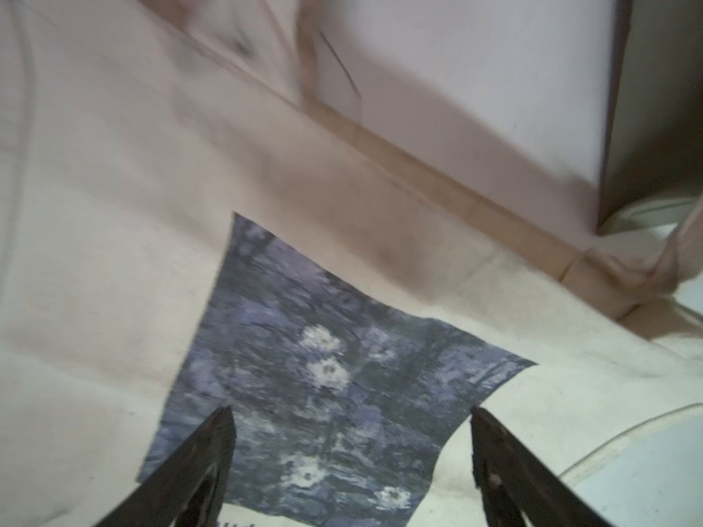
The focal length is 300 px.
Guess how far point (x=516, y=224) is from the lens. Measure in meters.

0.171

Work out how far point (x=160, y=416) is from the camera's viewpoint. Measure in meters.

0.160

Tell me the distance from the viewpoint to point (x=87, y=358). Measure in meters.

0.146

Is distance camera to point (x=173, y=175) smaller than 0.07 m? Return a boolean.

False

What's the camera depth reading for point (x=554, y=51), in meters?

0.150

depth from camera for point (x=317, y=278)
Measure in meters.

0.158

